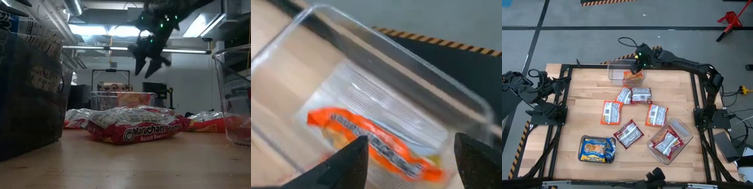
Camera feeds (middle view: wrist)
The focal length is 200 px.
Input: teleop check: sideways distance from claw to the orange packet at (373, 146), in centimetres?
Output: 3.4 cm left
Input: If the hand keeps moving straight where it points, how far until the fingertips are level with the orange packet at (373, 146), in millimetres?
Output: Roughly 145 mm
